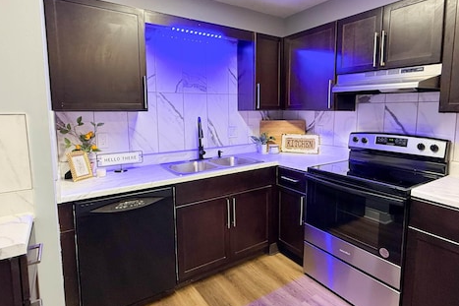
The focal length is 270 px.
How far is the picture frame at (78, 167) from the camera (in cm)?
187.8
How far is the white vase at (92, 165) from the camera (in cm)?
202.0
